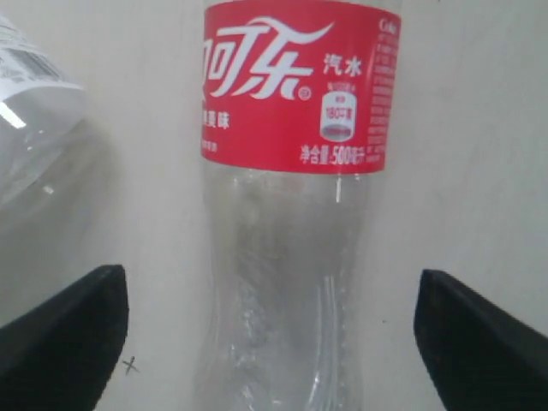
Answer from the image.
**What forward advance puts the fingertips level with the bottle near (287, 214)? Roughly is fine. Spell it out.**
Sixty-three millimetres

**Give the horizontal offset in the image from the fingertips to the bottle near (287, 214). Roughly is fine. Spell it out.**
Right by five millimetres

